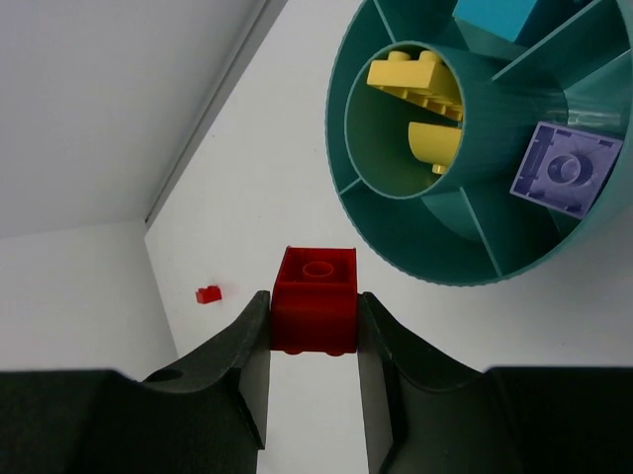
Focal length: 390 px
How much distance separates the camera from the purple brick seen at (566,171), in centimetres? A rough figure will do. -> around 16cm
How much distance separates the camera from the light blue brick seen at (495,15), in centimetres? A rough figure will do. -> around 15cm
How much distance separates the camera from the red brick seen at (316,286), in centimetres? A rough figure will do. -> around 14cm
